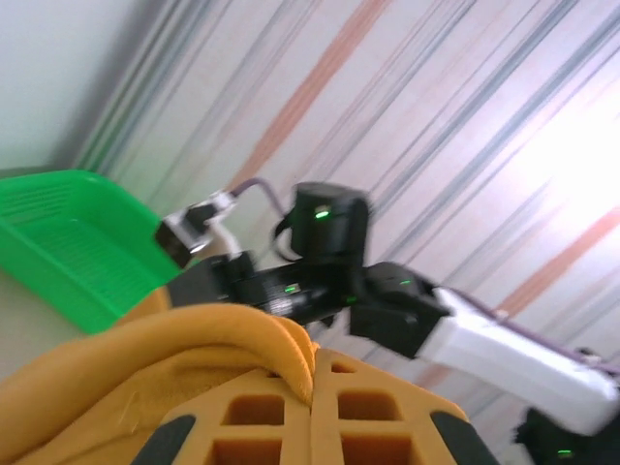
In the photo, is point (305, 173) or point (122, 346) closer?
point (122, 346)

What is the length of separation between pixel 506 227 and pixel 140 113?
687mm

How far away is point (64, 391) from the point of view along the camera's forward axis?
0.286ft

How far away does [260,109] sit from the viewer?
66.4 centimetres

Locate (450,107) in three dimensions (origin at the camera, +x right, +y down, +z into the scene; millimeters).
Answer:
(238, -202, 617)

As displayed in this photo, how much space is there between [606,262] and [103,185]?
913mm

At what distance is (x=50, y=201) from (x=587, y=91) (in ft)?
2.940

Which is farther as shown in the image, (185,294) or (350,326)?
(350,326)

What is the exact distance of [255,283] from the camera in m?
0.280

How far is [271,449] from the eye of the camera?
2.32 inches

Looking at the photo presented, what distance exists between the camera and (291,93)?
25.58 inches

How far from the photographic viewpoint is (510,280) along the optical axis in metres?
0.672

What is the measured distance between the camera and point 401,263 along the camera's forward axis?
2.277ft

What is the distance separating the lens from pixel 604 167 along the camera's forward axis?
60.3cm

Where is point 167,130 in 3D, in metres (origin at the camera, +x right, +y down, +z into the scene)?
(-0.258, -0.185, 0.697)

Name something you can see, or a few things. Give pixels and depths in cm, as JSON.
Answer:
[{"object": "basket", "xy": [68, 242], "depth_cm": 66.7}, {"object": "t-shirt", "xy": [145, 339], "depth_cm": 8.7}]

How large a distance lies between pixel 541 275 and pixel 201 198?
63.5cm

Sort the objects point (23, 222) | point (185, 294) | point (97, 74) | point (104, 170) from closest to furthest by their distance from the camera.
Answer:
point (185, 294) → point (23, 222) → point (97, 74) → point (104, 170)
